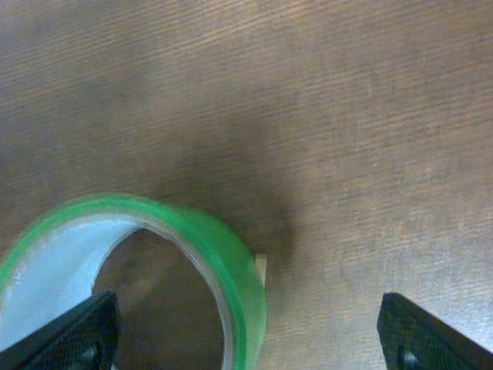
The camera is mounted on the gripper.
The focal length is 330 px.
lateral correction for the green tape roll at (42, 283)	left: 74 mm
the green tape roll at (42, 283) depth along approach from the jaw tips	19 mm
